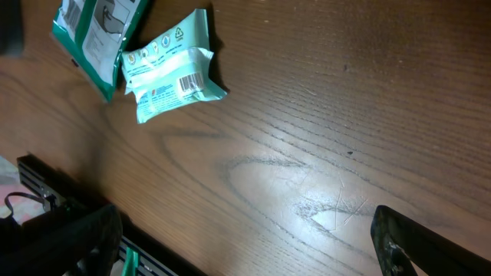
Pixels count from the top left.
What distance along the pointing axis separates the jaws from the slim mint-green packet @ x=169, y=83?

Something like 16.9 cm.

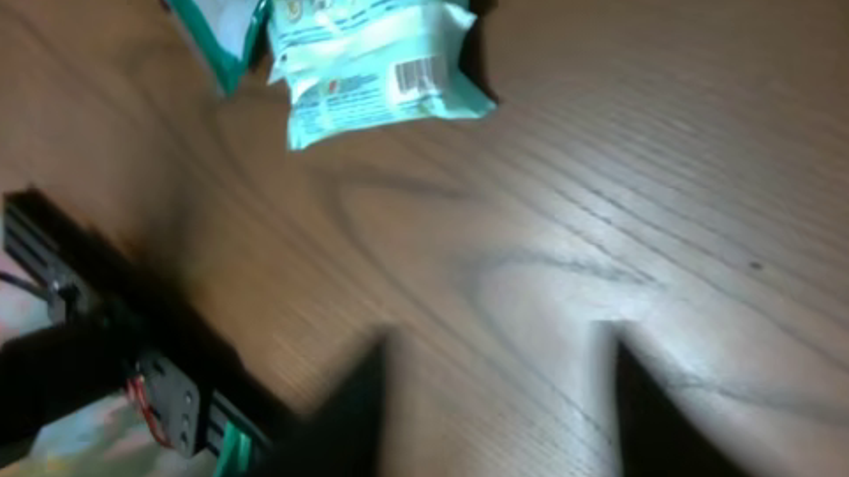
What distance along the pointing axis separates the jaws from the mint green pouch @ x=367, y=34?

Something like 18.3 cm.

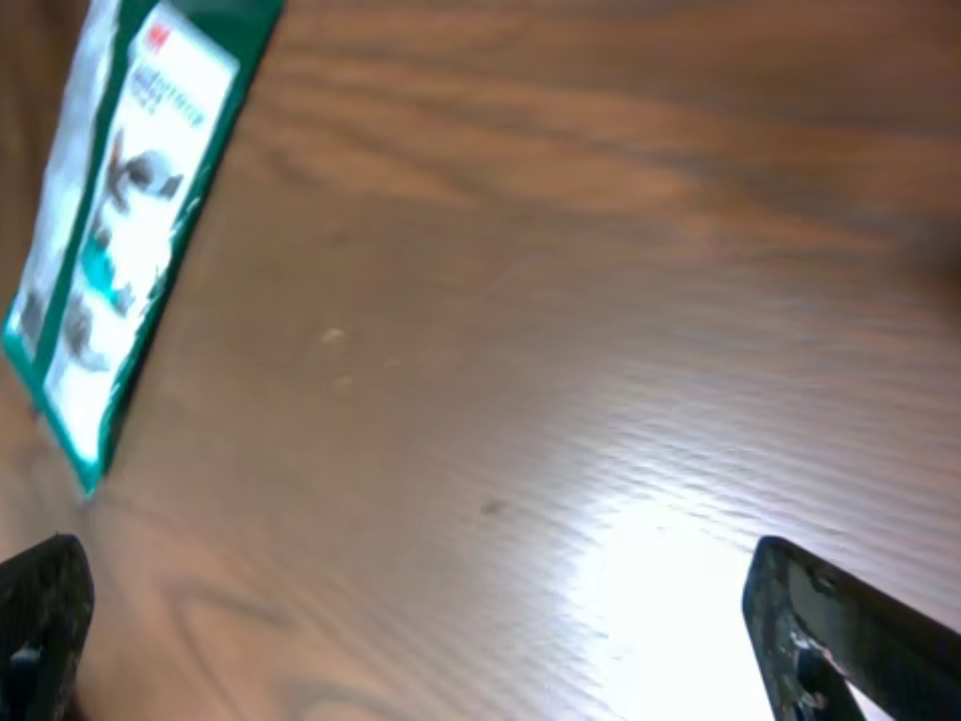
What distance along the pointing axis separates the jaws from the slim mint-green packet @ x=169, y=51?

Something like 21.9 cm.

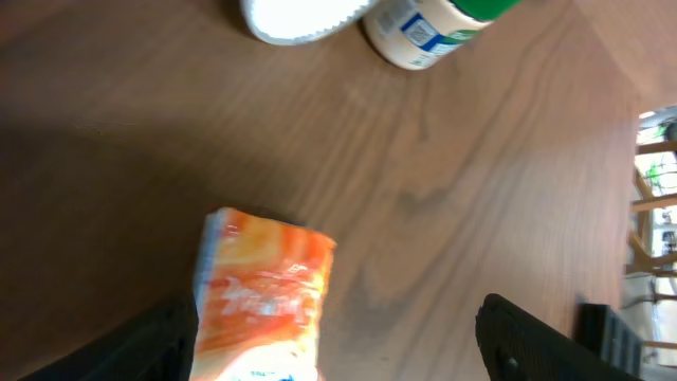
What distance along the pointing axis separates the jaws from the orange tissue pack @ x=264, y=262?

Something like 4.0 cm.

